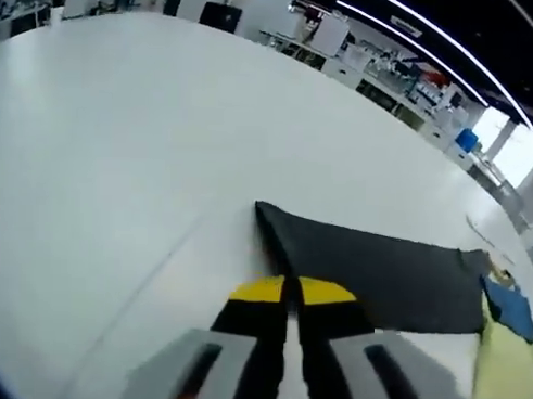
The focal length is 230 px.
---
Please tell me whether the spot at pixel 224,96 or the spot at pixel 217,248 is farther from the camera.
spot at pixel 224,96
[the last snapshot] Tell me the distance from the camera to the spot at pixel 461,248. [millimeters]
277
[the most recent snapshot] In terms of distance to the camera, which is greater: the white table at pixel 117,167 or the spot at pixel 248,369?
white table at pixel 117,167
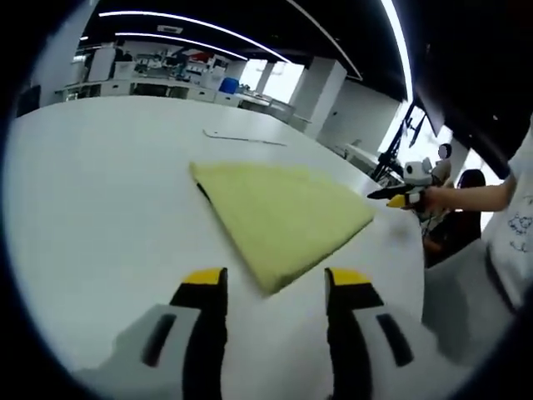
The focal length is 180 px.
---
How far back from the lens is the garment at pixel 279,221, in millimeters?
227
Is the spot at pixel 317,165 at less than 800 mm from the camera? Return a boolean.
true
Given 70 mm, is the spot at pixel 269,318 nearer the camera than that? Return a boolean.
false
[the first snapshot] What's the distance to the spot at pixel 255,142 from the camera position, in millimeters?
268
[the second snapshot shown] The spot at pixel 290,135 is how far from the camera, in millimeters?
834
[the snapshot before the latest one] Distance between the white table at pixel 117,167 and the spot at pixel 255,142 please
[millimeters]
160
